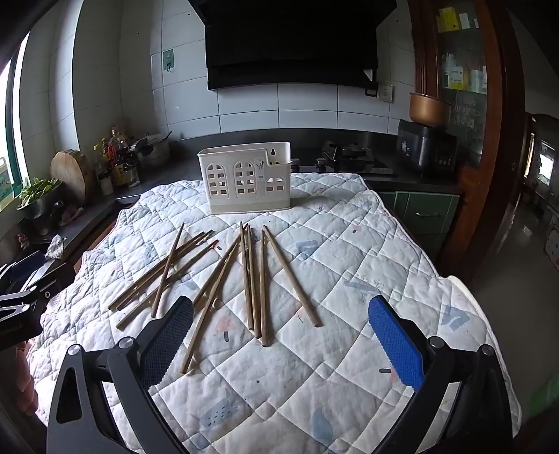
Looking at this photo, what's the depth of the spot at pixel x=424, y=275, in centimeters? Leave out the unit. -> 29.0
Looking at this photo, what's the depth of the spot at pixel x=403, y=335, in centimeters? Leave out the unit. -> 6.9
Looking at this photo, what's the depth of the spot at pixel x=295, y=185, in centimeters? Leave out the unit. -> 60.2
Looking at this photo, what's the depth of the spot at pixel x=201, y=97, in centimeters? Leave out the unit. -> 96.0
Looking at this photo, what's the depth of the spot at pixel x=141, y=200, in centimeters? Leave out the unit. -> 60.5
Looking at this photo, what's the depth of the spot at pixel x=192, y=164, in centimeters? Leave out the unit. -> 98.4
